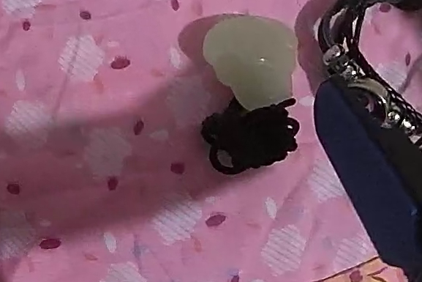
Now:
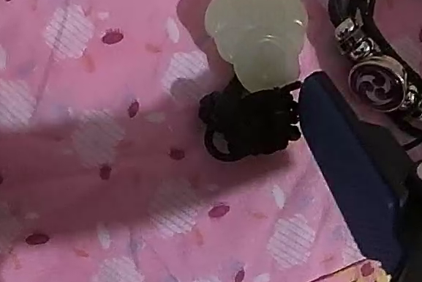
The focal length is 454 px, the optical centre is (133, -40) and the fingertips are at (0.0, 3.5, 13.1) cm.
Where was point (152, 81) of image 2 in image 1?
[155, 103]
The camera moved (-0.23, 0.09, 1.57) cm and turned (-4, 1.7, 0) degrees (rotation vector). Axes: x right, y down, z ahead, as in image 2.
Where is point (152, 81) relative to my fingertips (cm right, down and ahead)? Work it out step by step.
In image 1: (155, 103)
Lens distortion: too large to triangulate
Depth ≈ 12.7 cm
Right of the camera = (x - centre x) · depth / focal length = (152 - 133) · 12.7 / 454 = 0.5 cm
Down from the camera = (y - centre y) · depth / focal length = (81 - (-40)) · 12.7 / 454 = 3.4 cm
Offset = (right, down, depth) - fingertips = (0.5, 3.4, 12.7) - (0.0, 3.5, 13.1) = (0.5, -0.1, -0.4) cm
Would closing now pinch that exact spot? yes
